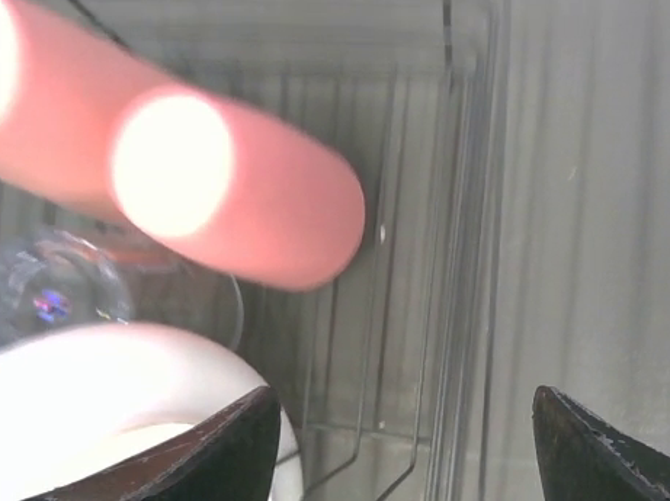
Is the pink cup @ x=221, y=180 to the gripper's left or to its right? Left, I think.
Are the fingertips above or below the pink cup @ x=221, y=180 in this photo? In the photo, the fingertips are below the pink cup @ x=221, y=180.
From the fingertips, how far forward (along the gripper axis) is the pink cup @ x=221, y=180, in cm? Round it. 8 centimeters along the approach axis.
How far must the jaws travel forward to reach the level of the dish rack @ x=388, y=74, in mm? Approximately 234 millimeters.
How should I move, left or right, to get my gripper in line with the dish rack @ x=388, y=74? The answer is left.
